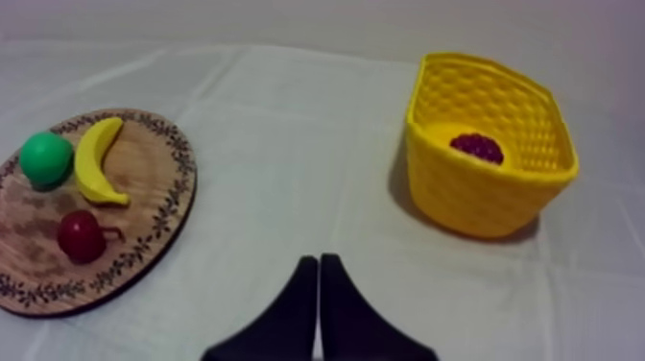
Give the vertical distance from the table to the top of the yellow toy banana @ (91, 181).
Roughly 3.3cm
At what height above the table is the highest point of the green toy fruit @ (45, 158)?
Roughly 5.4cm
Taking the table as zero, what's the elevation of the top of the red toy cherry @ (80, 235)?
Roughly 4.2cm
